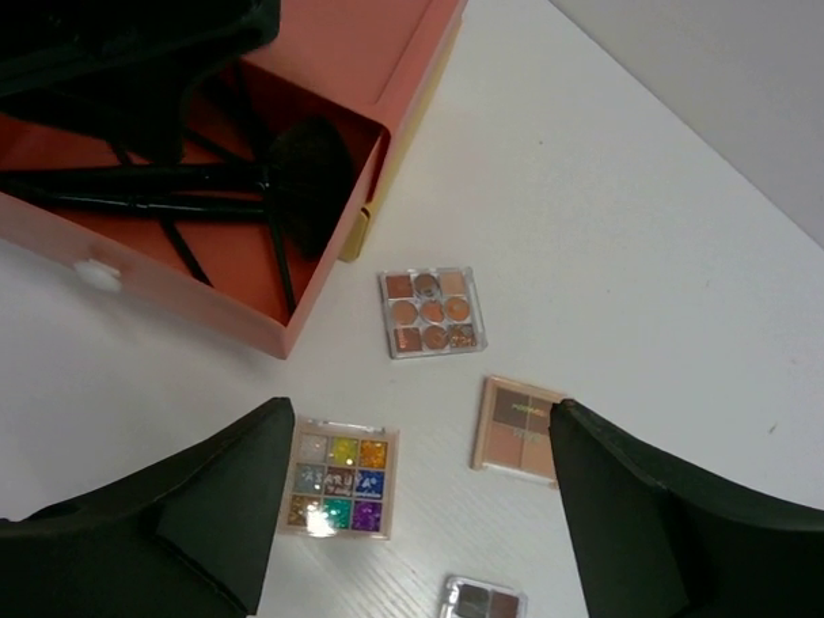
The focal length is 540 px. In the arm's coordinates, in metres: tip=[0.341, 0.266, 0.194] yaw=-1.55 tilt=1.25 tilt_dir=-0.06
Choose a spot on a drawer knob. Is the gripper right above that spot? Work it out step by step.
Drawer knob: at (92, 272)
Where the gripper would land: (345, 488)
Error right in the picture: about -0.128 m
Error up in the picture: about 0.080 m
Picture right, in the arm's axes = (cos(yaw), sin(yaw)) = (cos(-1.55), sin(-1.55)) = (0.021, -1.000)
Picture up, in the arm's axes = (-sin(yaw), cos(yaw)) = (1.000, 0.021)
Move = error right * picture right + error up * picture up = -0.128 * (0.021, -1.000) + 0.080 * (1.000, 0.021) = (0.077, 0.130) m
Target = tip + move = (0.341, 0.266) + (0.077, 0.130) = (0.418, 0.396) m
Distance to move = sqrt(0.077^2 + 0.130^2) = 0.151 m
Lined up (within 0.02 m)? 0.151 >= 0.02, so no
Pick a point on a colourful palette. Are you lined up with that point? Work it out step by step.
Colourful palette: at (344, 465)
Where the gripper would land: (345, 488)
Error right in the picture: about -0.002 m
Error up in the picture: about 0.014 m
Picture right, in the arm's axes = (cos(yaw), sin(yaw)) = (cos(-1.55), sin(-1.55)) = (0.021, -1.000)
Picture up, in the arm's axes = (-sin(yaw), cos(yaw)) = (1.000, 0.021)
Move = error right * picture right + error up * picture up = -0.002 * (0.021, -1.000) + 0.014 * (1.000, 0.021) = (0.014, 0.002) m
Target = tip + move = (0.341, 0.266) + (0.014, 0.002) = (0.355, 0.268) m
Distance to move = sqrt(0.014^2 + 0.002^2) = 0.014 m
Lined up (within 0.02 m)? 0.014 < 0.02, so yes
